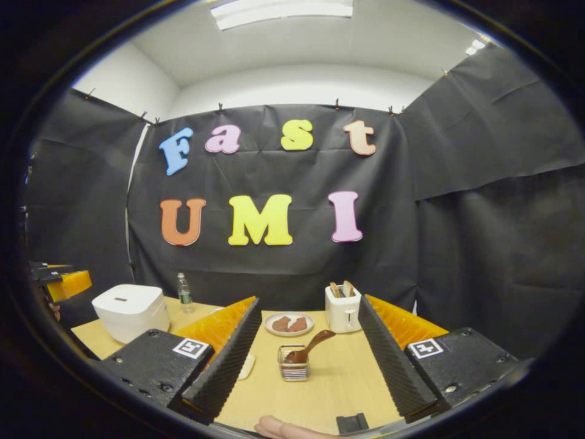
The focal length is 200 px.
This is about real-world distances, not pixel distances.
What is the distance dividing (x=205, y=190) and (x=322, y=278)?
892 mm

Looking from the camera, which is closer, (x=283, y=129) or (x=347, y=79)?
(x=283, y=129)

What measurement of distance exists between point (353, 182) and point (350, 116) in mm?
597

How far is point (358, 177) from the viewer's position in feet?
3.487

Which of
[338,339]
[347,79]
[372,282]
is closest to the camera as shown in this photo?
[338,339]

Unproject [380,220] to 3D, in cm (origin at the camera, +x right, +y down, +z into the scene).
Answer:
(49.5, 0.4, 101.9)

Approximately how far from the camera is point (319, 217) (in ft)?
3.445

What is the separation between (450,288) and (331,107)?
147.1 centimetres

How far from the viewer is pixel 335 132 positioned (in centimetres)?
113.5

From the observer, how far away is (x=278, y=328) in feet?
2.185

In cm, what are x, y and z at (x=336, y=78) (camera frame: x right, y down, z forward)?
(39.5, -158.2, 141.0)

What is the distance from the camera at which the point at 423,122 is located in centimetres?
84.1

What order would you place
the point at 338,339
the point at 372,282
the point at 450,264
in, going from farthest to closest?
the point at 372,282 > the point at 450,264 > the point at 338,339

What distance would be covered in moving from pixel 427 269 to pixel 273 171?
3.546 ft

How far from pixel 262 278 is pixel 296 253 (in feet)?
0.790

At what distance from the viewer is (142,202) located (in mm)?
1056

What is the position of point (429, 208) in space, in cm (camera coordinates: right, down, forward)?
(73.2, -7.0, 85.6)

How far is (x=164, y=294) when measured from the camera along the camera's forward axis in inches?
38.40

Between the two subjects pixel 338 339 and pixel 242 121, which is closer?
pixel 338 339

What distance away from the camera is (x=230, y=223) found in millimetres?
1060

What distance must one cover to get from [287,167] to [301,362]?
41.85 inches

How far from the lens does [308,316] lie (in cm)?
75.4
